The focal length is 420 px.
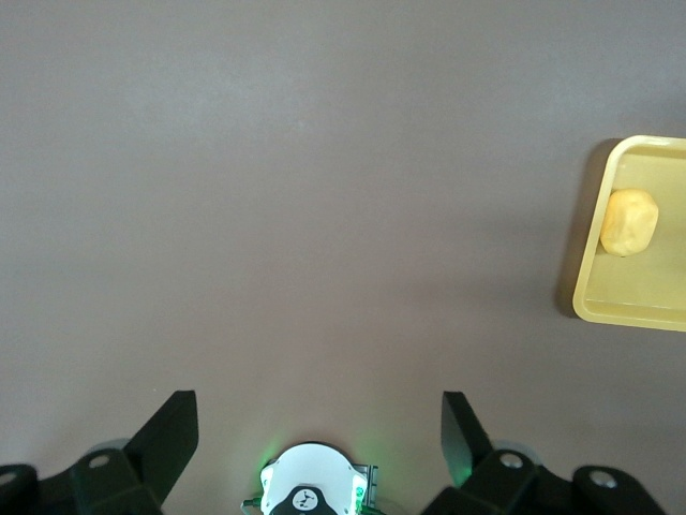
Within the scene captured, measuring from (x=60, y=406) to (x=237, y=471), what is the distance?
0.337m

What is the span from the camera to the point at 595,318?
59.4 centimetres

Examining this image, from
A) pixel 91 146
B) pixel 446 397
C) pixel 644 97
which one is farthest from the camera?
pixel 91 146

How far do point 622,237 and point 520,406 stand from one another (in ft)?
0.981

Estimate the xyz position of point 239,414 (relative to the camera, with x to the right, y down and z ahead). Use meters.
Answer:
(-0.182, 0.261, 0.708)

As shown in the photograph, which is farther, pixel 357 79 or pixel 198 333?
pixel 198 333

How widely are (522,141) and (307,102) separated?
0.300 meters

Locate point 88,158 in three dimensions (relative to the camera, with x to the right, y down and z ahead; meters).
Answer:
(-0.387, -0.156, 0.618)

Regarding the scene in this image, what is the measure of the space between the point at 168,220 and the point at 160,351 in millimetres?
224

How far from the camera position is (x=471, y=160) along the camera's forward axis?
1.885ft

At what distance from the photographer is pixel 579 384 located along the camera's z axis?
64.3cm

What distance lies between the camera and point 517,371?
64.6cm

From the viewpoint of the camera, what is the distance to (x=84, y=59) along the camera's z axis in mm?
582

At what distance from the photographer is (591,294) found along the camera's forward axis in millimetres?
608

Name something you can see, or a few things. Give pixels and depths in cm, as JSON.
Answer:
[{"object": "potato", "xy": [627, 223], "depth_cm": 53.9}]

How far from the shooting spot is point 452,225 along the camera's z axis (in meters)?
0.599

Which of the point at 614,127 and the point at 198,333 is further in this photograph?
the point at 198,333

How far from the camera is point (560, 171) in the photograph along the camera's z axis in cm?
56.9
